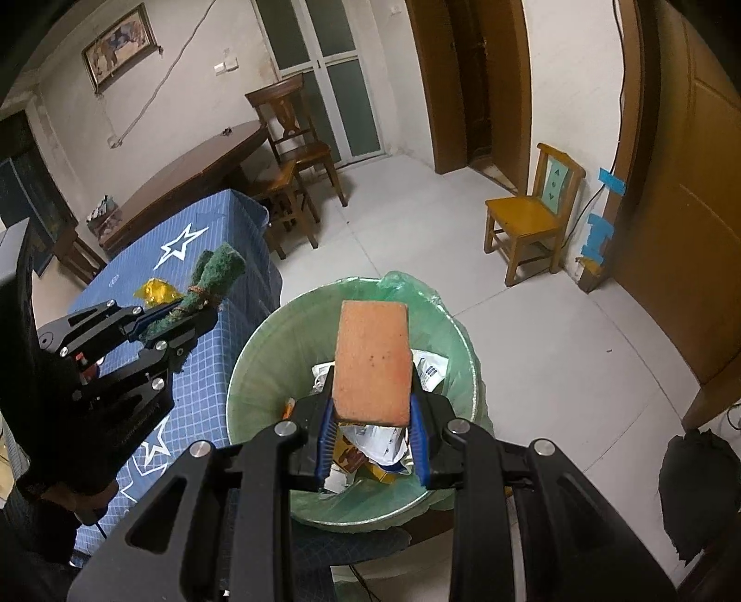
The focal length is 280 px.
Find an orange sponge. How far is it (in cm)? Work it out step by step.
Location: (371, 385)
Opposite edges: (335, 361), (411, 365)
Apparent size = √((411 - 335)² + (365 - 361)²) = 76 px
True size ≈ 2.7 cm
Depth = focal length × true size / apparent size = 280 × 2.7 / 76 = 9.9 cm
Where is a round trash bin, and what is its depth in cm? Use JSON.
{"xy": [297, 337], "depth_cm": 32.3}
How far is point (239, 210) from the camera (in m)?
0.58
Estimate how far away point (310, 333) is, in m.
0.33
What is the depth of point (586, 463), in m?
0.60
